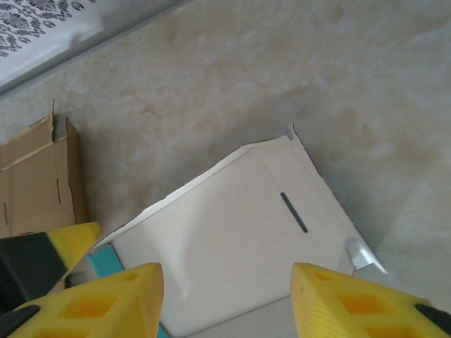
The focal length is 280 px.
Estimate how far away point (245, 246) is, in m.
0.262
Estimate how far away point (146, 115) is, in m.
0.339
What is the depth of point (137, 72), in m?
0.353
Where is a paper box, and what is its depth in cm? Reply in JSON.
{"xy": [227, 236], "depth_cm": 26.7}
